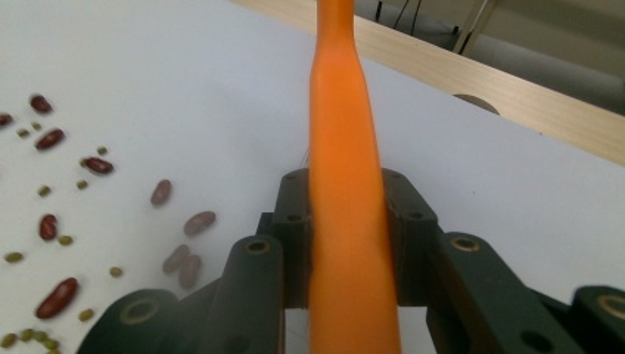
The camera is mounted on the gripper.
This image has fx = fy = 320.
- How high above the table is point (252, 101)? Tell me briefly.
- Its height is 0.000 meters.
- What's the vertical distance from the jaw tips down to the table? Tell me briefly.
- The drop is 0.057 meters.
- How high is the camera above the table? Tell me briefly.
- The camera is at 0.149 meters.
